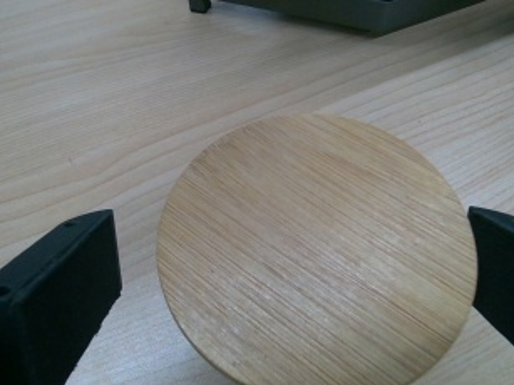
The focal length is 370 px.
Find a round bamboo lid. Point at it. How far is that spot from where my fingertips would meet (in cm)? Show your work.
Where the fingertips would meet: pixel (279, 225), depth ≈ 11.4 cm
Round bamboo lid: pixel (315, 246), depth ≈ 6.8 cm
Ahead = object depth − fingertip depth = 6.8 − 11.4 = -4.6 cm
Right of the fingertips ≈ 0.3 cm
Down from the fingertips ≈ 0.1 cm
Total distance = √(ahead² + right² + down²) = √((-4.6)² + 0.3² + 0.1²) = 4.6 cm
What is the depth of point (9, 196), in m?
0.173
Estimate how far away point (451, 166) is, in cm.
17.0
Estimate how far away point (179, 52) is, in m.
0.223
